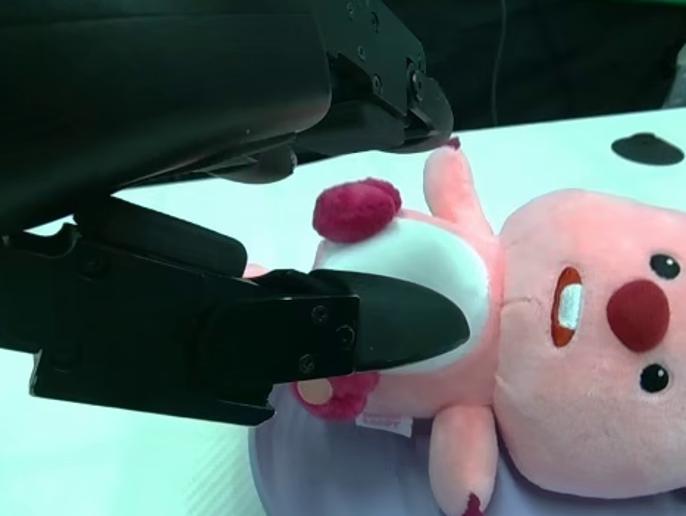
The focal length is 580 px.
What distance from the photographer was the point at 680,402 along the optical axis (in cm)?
17.8

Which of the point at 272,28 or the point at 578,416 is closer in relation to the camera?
the point at 272,28

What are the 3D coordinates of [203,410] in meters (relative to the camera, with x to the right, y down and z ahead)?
(-0.024, 0.026, 0.100)

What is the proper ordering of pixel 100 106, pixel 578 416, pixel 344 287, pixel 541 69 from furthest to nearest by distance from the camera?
pixel 541 69 > pixel 578 416 > pixel 344 287 > pixel 100 106

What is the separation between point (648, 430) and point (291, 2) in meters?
0.17

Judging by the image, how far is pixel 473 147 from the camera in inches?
21.22

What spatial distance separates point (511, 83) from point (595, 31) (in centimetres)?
13.0

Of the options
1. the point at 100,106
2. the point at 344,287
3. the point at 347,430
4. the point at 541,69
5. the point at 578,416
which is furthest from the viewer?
the point at 541,69

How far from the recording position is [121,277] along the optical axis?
0.09 metres

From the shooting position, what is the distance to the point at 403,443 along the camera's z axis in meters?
0.24

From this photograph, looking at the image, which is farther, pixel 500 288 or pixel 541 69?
pixel 541 69

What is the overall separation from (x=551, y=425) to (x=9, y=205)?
0.17m

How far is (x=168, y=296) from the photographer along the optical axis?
9.4cm

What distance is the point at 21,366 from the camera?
31.8 centimetres

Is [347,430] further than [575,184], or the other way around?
[575,184]

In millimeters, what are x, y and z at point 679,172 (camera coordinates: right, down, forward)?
(285, -72, 493)

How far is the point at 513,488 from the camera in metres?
0.23

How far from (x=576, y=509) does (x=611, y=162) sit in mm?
370

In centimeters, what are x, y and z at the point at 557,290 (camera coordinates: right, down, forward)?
(6.9, 1.0, 18.8)

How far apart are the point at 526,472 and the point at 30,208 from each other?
19.2 centimetres

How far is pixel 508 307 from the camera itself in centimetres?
19.0

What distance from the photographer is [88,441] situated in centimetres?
27.7
